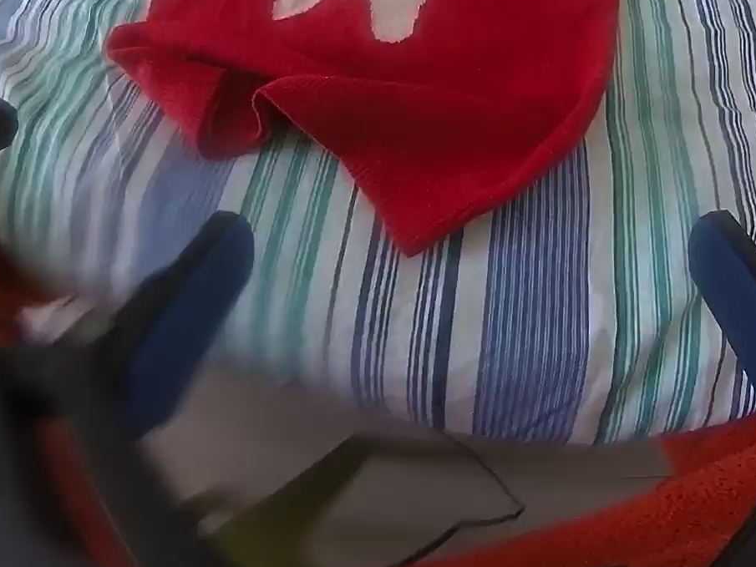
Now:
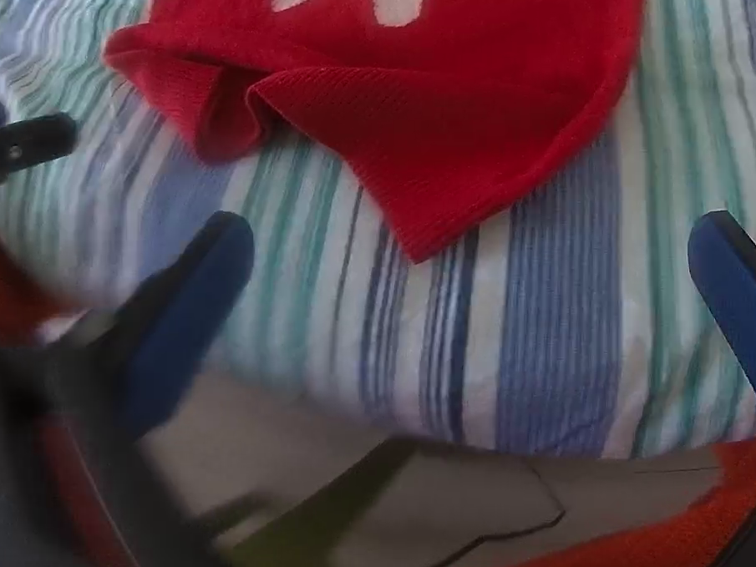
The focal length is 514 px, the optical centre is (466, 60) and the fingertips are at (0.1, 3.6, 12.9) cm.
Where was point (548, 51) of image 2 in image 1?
[529, 73]
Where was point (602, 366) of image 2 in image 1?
[571, 356]
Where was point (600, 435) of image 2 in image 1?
[568, 420]
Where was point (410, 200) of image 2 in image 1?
[402, 200]
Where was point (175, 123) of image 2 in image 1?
[174, 118]
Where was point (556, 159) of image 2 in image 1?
[534, 171]
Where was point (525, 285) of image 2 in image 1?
[504, 281]
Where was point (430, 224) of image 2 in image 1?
[421, 222]
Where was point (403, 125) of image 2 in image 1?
[398, 133]
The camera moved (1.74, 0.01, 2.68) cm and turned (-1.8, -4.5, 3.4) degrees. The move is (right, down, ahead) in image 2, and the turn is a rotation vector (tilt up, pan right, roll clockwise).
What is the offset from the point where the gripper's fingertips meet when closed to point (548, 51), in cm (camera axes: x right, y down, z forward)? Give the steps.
In image 1: (529, 73)
Lens distortion: small
Corrected for the turn = (529, 73) rotated by (1.8, 4.5, -3.4) degrees = (571, 52)
Disparity in x = 571 - 548 = 23 px
Pixels from centre = 571 - 466 = 105 px
Depth = (focal length * move right - pixels from centre * move ahead) / disparity = (514 * 1.74 - 105 * 2.68) / 23 = (894.36 - 281.4) / 23 = 612.96 / 23 = 26.7 cm
Right of the camera = (x - centre x) * depth / focal length = (548 - 466) * 26.7 / 514 = 4.3 cm
Down from the camera = (y - centre y) * depth / focal length = (51 - 60) * 26.7 / 514 = -0.5 cm
Offset = (right, down, depth) - fingertips = (4.3, -0.5, 26.7) - (0.1, 3.6, 12.9) = (4.2, -4.1, 13.8) cm
Would closing now pinch that exact spot? no
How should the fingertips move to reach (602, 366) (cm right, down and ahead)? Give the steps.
In image 1: (571, 356)
Lens distortion: too large to triangulate
Depth ≈ 18.6 cm
Right of the camera ≈ 5.8 cm
Down from the camera ≈ 13.0 cm
Offset = (right, down, depth) - fingertips = (5.8, 13.0, 18.6) - (0.1, 3.6, 12.9) = (5.7, 9.4, 5.7) cm
Would closing now pinch that exact spot? no
